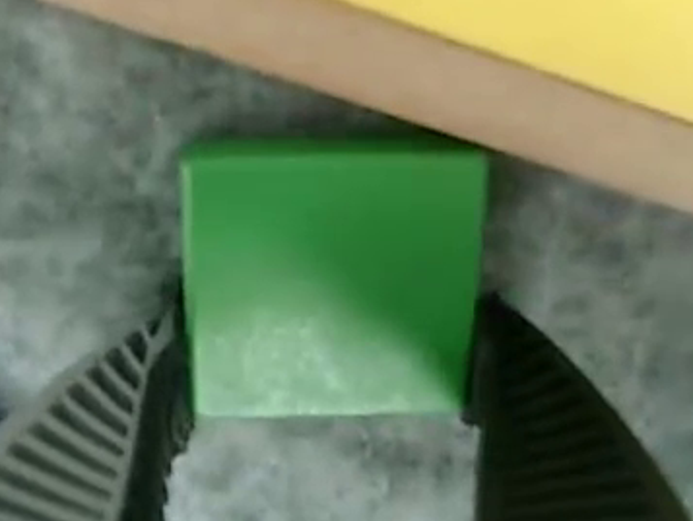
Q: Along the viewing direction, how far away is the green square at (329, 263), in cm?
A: 10
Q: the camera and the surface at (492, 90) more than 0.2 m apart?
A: no
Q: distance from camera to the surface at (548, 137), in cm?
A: 10
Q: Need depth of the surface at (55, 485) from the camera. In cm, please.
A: 9
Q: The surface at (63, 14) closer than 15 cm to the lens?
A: yes
